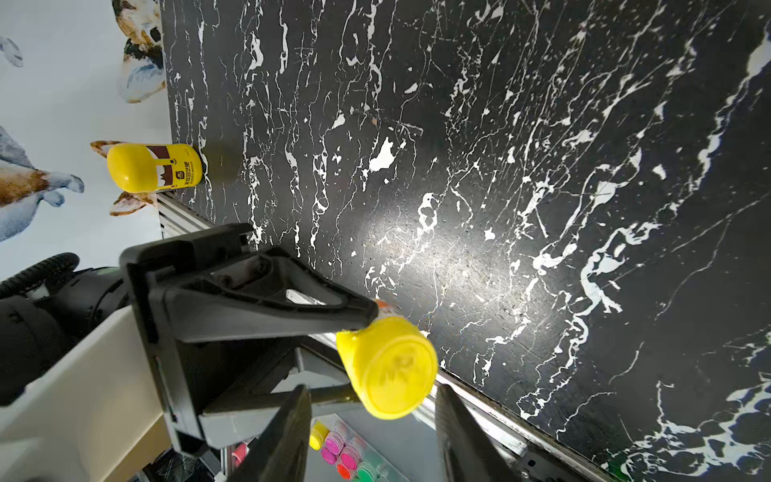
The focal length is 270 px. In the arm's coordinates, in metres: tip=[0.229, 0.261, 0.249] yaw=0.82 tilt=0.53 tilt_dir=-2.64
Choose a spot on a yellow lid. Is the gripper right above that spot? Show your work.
Yellow lid: pixel (386, 354)
Where the gripper would land: (376, 398)
Offset right in the picture ≈ 0.000 m
Offset up in the picture ≈ 0.014 m
Picture right, in the arm's axes = (cos(yaw), sin(yaw)) = (cos(0.82), sin(0.82)) = (0.682, 0.731)
Picture up, in the arm's axes = (-sin(yaw), cos(yaw)) = (-0.731, 0.682)
Move = offset right * picture right + offset up * picture up = 0.000 * (0.682, 0.731) + 0.014 * (-0.731, 0.682) = (-0.010, 0.010) m
New position = tip + move = (0.229, 0.261) + (-0.010, 0.010) = (0.219, 0.271) m
Distance to move = sqrt((-0.010)^2 + 0.010^2) = 0.014 m
Lined up (within 0.02 m)? 0.014 < 0.02, so yes
